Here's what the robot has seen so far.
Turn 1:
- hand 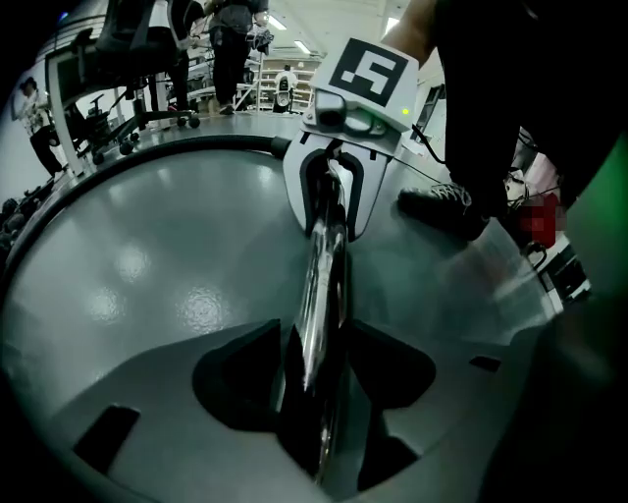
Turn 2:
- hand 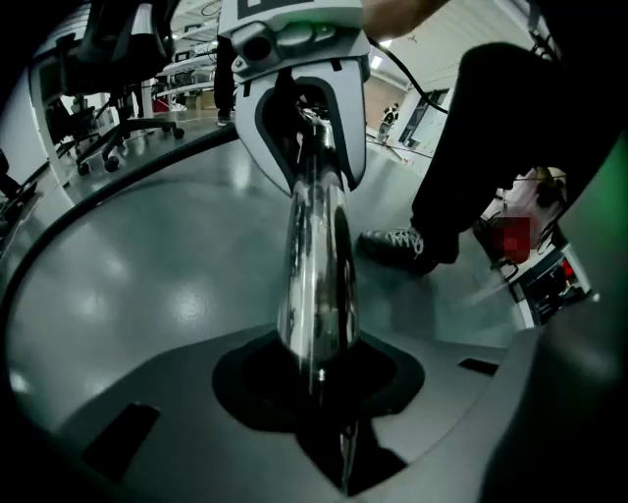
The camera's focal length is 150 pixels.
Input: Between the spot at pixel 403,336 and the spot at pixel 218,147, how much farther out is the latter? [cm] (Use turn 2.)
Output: 26.9
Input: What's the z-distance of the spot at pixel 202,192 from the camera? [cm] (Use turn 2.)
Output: 35.2
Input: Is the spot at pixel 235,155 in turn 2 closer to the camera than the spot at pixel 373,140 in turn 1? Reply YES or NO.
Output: NO
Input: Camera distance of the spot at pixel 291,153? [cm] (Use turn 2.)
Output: 11.5
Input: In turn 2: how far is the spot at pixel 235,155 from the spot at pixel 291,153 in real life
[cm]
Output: 59.9
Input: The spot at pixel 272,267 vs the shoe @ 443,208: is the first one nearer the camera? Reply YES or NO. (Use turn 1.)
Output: YES
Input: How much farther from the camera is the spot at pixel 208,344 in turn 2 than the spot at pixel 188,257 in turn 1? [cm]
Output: 4.2
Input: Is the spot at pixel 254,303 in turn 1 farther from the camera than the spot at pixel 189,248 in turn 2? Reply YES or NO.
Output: NO
